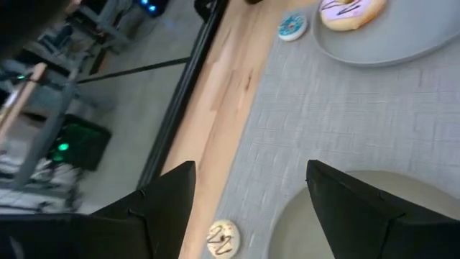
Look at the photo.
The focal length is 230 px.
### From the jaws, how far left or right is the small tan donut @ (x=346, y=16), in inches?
5.6 inches right

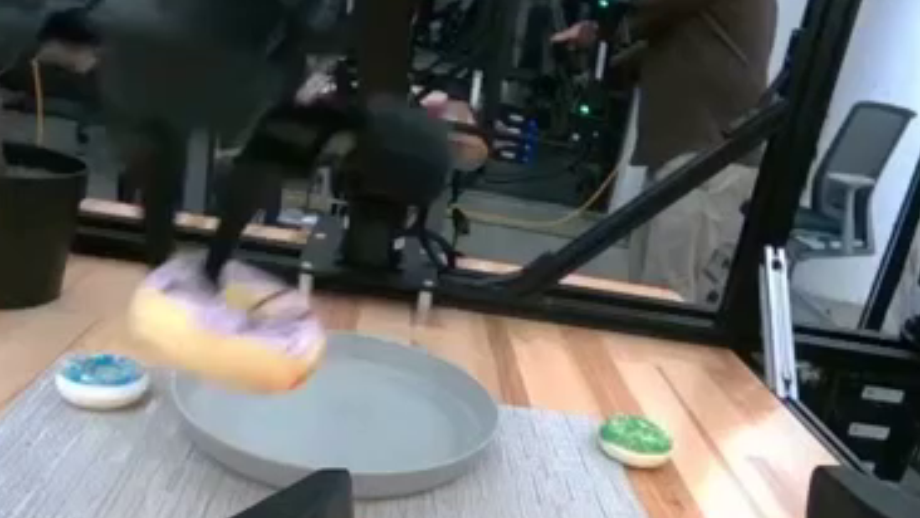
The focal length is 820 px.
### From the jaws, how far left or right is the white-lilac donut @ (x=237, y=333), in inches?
4.8 inches left

